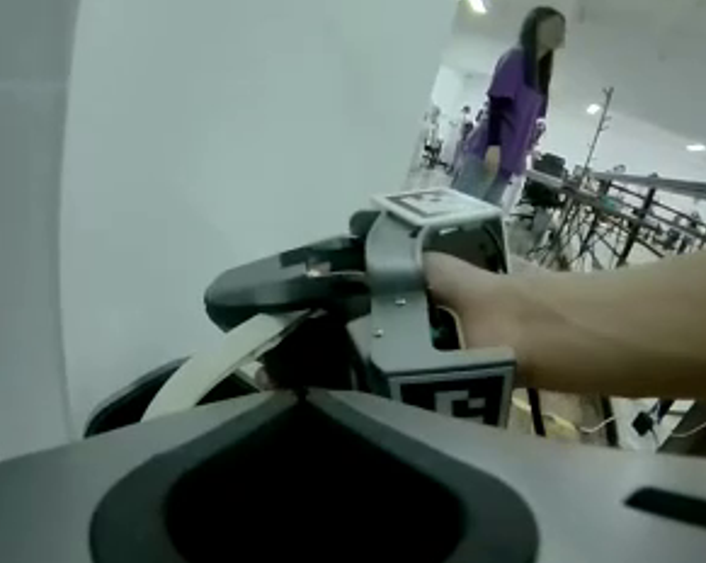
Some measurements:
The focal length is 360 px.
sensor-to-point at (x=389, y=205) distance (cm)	23.8
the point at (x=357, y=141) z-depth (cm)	75.7
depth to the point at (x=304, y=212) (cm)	69.5
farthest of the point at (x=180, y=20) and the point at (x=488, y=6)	point at (x=488, y=6)
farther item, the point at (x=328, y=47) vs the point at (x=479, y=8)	point at (x=479, y=8)
